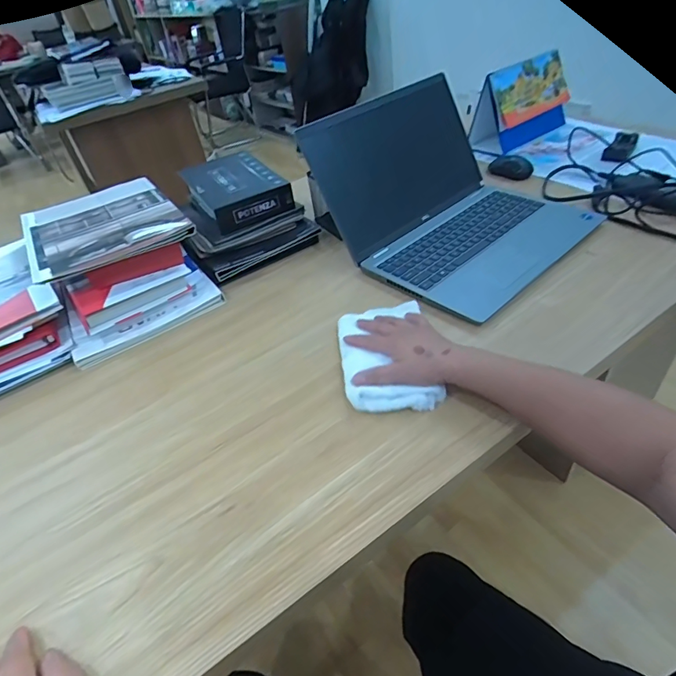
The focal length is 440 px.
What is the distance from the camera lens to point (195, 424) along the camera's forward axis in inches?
20.65

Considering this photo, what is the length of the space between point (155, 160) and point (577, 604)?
2.42 m

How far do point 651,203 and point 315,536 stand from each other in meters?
0.77

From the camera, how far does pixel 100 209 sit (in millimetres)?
739

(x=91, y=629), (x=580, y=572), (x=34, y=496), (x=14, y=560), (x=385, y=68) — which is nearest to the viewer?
(x=91, y=629)

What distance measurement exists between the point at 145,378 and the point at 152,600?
28.0 cm

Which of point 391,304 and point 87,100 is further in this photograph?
point 87,100

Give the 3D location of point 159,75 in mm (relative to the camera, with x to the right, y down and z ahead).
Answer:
(-893, -1315, 2214)

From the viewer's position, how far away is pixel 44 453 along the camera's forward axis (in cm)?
51.9

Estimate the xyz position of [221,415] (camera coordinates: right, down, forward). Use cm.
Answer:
(-13.8, 9.2, 52.6)

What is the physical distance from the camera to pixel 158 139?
2176 millimetres

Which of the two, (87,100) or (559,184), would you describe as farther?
(87,100)

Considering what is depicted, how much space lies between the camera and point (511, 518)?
1112mm

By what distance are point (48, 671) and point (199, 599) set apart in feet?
0.38

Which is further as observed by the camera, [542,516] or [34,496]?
[542,516]

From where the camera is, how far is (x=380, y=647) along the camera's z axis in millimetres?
933

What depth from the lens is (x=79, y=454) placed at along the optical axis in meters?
0.51

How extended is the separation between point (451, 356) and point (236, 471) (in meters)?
0.26

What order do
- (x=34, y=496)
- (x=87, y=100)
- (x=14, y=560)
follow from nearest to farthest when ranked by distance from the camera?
(x=14, y=560), (x=34, y=496), (x=87, y=100)

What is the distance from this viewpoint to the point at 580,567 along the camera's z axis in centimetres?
104.0

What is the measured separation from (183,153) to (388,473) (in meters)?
2.27

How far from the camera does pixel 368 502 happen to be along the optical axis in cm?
42.7

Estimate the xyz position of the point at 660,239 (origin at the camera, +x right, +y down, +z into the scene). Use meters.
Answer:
(0.521, -0.160, 0.714)
